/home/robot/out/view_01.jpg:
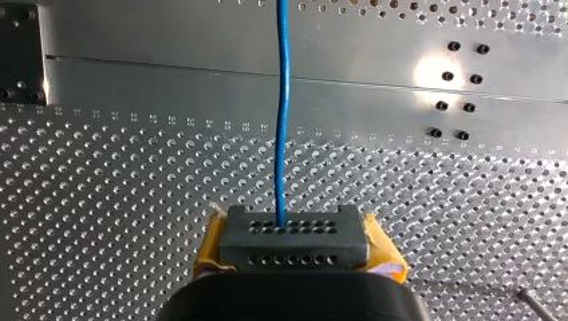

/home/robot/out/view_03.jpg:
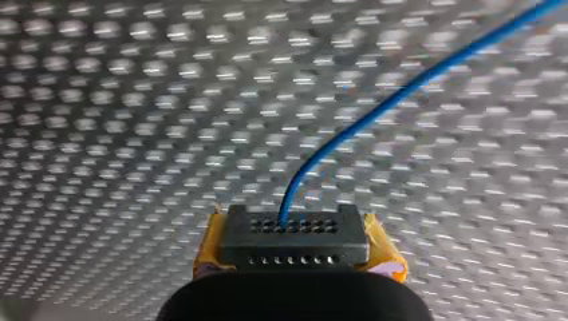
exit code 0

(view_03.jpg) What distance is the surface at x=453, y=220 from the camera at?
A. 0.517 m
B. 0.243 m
B.
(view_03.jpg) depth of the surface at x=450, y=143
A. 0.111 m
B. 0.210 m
B.
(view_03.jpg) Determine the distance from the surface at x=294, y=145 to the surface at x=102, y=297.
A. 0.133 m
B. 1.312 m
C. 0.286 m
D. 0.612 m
C.
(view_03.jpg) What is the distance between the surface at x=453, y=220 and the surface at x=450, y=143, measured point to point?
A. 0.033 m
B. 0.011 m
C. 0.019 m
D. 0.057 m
D.
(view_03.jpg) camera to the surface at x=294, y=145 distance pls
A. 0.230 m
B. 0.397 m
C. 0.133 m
A.
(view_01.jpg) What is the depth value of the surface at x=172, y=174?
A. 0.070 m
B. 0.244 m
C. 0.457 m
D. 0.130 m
C.
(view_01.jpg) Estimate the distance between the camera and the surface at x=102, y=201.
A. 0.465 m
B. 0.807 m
A.
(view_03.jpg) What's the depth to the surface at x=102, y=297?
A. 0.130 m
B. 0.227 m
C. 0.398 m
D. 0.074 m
C.
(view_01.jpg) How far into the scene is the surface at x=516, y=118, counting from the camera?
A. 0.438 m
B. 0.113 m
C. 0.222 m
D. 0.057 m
A.
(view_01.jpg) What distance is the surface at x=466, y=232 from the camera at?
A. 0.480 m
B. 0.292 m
A.
